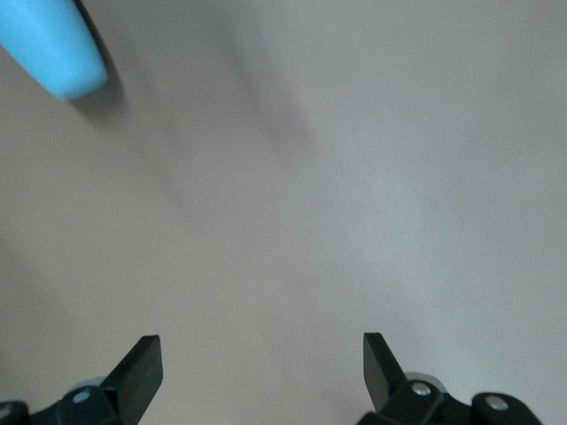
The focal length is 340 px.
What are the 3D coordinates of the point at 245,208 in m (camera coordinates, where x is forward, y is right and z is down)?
(0.389, -0.045, -0.006)

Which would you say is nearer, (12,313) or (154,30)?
(154,30)

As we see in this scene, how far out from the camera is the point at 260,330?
44.1 cm

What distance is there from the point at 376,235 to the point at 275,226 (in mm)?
114

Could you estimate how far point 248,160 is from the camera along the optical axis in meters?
0.37

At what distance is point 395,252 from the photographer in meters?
0.39

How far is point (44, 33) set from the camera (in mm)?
282

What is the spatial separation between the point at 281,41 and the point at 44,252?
1.248ft

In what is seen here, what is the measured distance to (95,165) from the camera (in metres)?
0.39

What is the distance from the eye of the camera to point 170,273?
0.42 m

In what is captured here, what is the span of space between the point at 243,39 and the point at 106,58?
0.460 ft

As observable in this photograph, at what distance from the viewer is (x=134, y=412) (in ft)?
0.40

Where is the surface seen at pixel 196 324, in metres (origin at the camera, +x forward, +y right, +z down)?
(0.445, -0.117, 0.144)

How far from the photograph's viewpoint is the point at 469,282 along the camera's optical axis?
1.305 feet

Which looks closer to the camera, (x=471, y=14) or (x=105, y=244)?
(x=471, y=14)

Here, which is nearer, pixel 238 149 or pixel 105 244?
pixel 238 149

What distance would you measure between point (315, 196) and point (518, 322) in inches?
11.51
